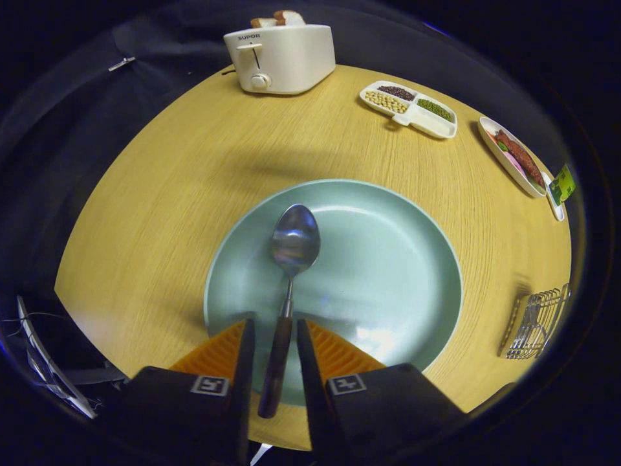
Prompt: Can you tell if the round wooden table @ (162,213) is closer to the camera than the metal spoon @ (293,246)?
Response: No.

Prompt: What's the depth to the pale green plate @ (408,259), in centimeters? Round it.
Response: 17 centimeters.

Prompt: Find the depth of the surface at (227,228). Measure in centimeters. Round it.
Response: 19 centimeters.

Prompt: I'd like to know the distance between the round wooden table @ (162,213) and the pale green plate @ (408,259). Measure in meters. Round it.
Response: 0.26 meters.

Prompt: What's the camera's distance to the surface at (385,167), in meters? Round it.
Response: 0.22 meters.

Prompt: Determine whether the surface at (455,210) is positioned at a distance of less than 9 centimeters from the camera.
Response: No.

